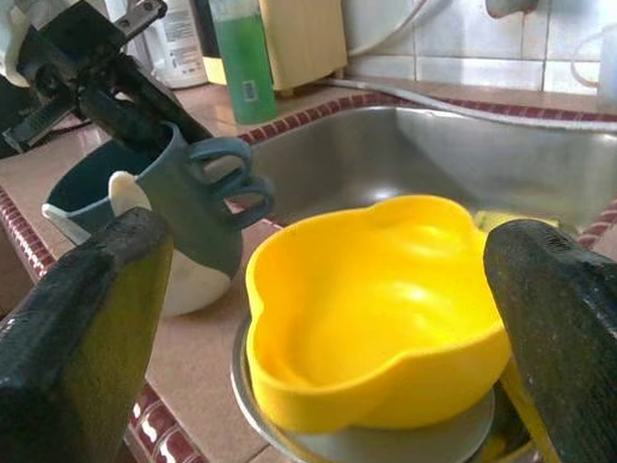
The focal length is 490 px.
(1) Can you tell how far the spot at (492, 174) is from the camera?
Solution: 58.8 centimeters
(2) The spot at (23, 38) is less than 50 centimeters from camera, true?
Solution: yes
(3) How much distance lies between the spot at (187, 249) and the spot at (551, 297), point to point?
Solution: 20.4 centimeters
